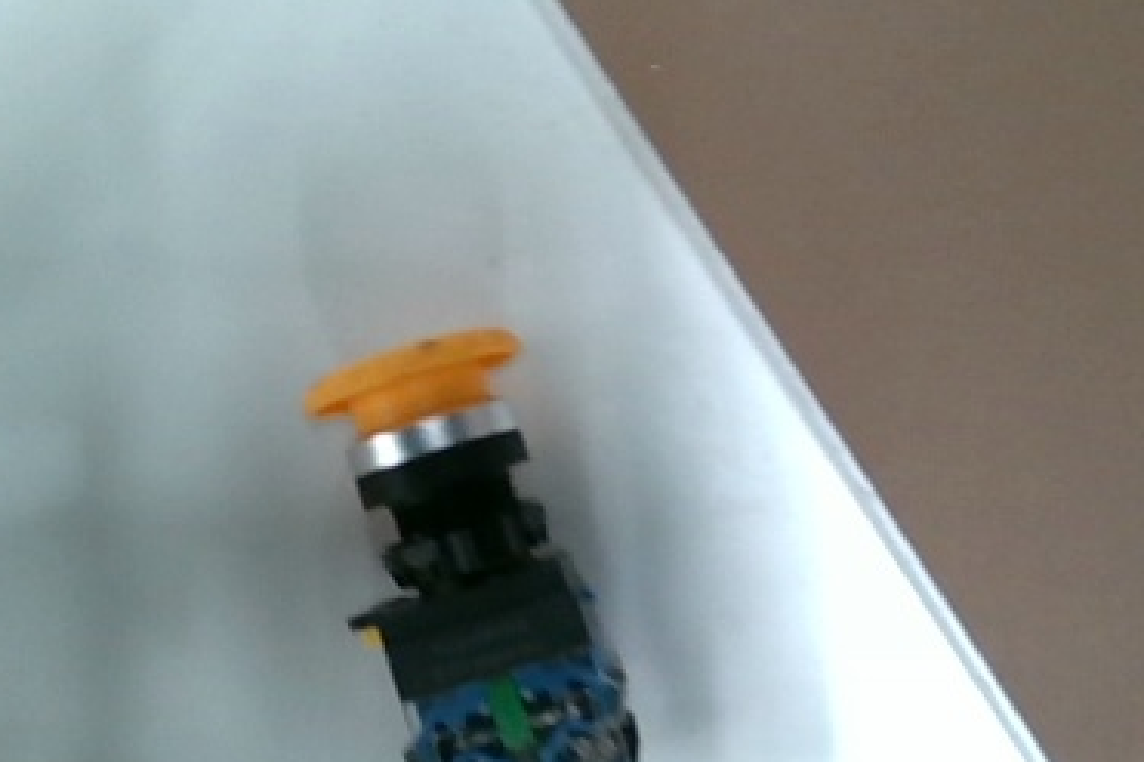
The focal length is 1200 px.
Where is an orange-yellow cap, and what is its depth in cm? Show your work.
Pixel: (439, 374)
Endpoints: (311, 413), (515, 353)
Size in the image = √((515 − 311)² + (413 − 353)²) = 213 px
Actual size ≈ 3.6 cm
Distance from the camera = focal length × actual size ÷ size in the image = 1200 × 3.6 ÷ 213 = 20.3 cm
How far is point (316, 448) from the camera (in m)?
0.225
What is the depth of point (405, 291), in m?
0.223
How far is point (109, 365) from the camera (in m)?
0.229
